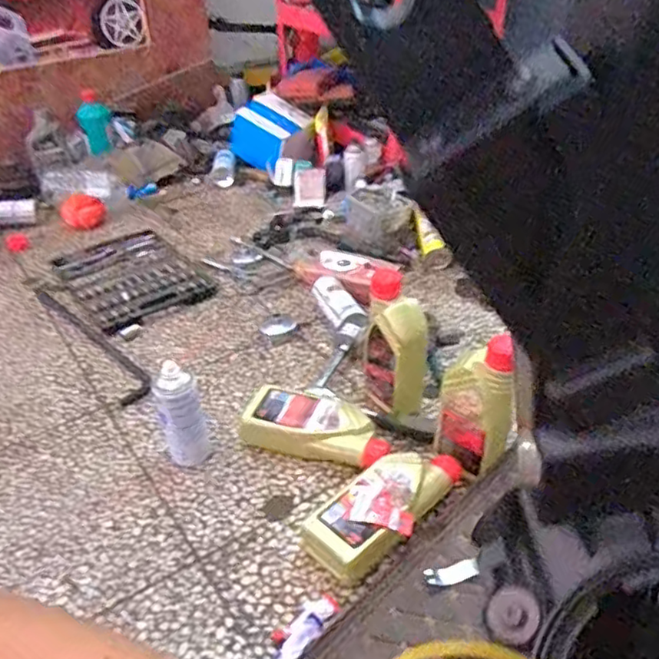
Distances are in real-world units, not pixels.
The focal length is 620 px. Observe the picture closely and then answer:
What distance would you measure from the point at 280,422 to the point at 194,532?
8.18 inches

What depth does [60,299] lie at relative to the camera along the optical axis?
1.354 m

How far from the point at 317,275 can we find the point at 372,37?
1211 millimetres

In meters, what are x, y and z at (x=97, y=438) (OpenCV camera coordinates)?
(-0.388, 0.184, 1.017)

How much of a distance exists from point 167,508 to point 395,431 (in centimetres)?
37.6

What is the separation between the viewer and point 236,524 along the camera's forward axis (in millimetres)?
872

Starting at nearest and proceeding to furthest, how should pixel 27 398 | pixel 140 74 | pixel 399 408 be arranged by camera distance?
pixel 399 408 < pixel 27 398 < pixel 140 74

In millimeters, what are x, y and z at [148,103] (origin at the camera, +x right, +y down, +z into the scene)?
(-559, -694, 1958)

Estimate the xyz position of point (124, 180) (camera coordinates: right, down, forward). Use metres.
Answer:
(-0.572, -0.412, 1.755)

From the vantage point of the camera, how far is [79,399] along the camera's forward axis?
3.611 ft

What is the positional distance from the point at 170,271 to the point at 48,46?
879mm

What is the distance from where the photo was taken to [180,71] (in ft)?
6.643

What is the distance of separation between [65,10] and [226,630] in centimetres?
176.7

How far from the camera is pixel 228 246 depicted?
60.75 inches

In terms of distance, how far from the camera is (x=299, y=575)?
80.4cm

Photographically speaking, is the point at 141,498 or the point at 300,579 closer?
the point at 300,579

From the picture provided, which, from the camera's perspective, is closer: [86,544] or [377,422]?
[86,544]

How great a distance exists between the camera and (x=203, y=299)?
1340 millimetres

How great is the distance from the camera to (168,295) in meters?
1.347

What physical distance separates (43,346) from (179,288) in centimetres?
30.2

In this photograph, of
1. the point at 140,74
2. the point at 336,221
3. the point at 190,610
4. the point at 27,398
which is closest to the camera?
the point at 190,610

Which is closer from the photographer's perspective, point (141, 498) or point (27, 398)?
point (141, 498)

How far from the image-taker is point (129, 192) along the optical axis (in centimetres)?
172.9
